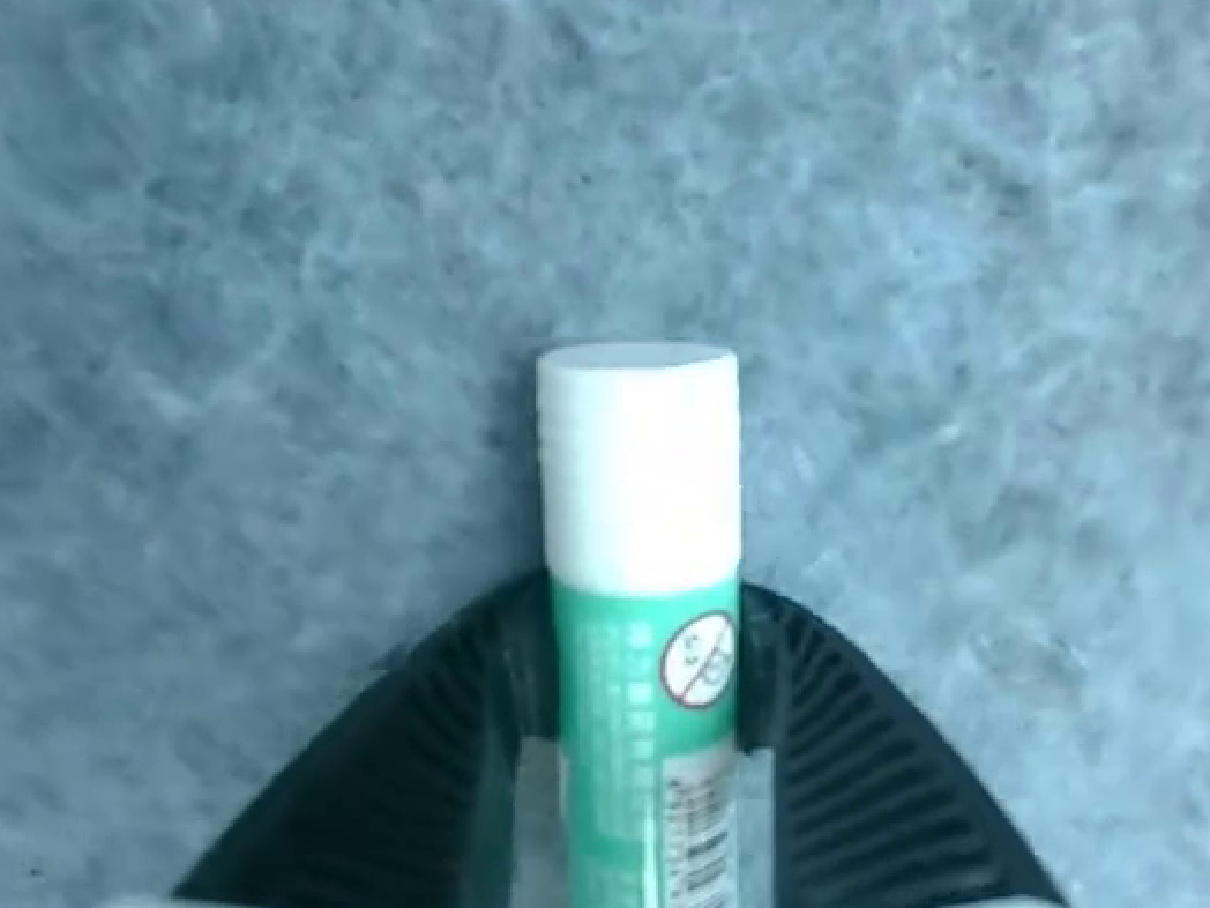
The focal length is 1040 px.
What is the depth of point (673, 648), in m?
0.103
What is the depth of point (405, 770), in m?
0.090
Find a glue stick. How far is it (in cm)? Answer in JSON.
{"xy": [638, 447], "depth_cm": 9.8}
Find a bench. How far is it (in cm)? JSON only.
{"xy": [1081, 204], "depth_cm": 10.7}
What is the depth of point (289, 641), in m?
0.119
